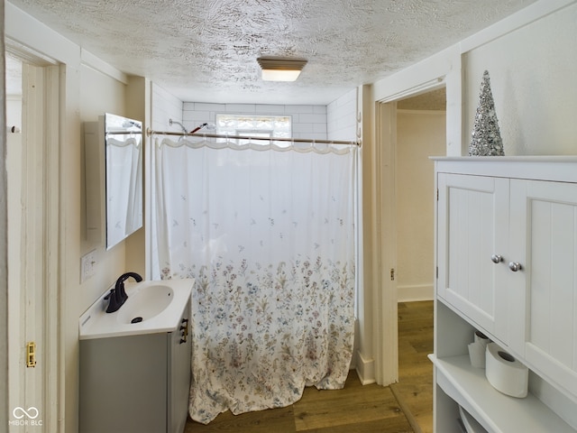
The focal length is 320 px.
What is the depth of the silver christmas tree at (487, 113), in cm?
115.6
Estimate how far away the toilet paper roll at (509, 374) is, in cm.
116.2
